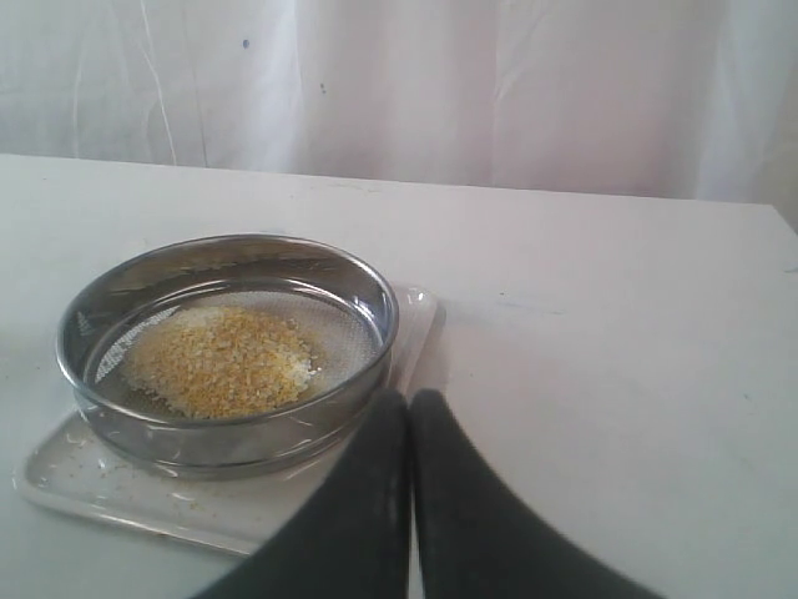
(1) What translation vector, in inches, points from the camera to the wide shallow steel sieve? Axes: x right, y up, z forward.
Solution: -2.7, -0.3, 18.4
